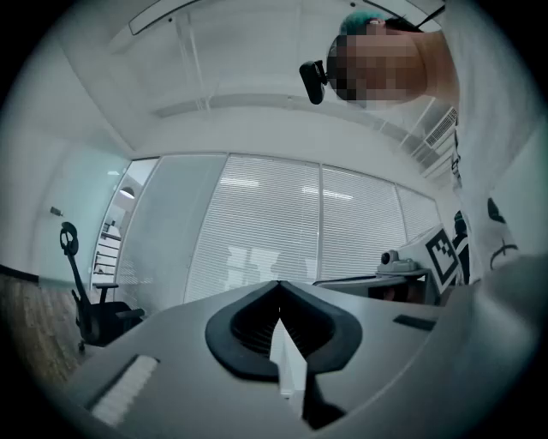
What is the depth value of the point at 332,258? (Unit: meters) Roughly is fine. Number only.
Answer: 1.06
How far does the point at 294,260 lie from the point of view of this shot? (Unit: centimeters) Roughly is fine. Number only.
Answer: 106
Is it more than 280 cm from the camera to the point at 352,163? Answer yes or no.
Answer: No.
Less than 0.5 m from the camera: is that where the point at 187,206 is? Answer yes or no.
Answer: No.
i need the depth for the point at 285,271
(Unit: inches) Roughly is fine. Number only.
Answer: 40
